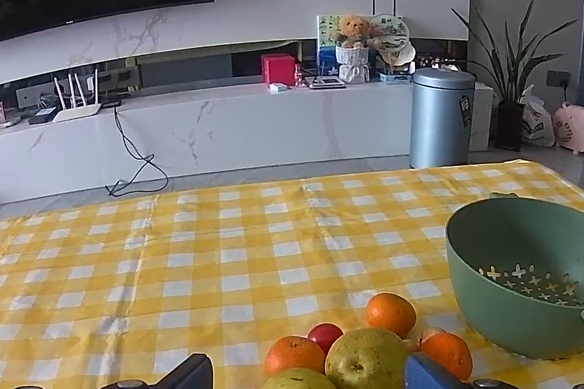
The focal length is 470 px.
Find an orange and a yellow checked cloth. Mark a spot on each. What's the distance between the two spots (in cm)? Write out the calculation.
Orange: at (388, 312), depth: about 39.5 cm
Yellow checked cloth: at (70, 303), depth: about 46.6 cm
Offset across the image: about 32.9 cm
Depth offset = 46.6 - 39.5 = 7.1 cm
Straight-line distance = sqrt(offset across the image^2 + depth offset^2) = sqrt(32.9^2 + 7.1^2) = 33.7 cm
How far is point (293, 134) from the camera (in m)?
1.879
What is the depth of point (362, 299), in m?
0.463
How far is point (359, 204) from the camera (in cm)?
65.0
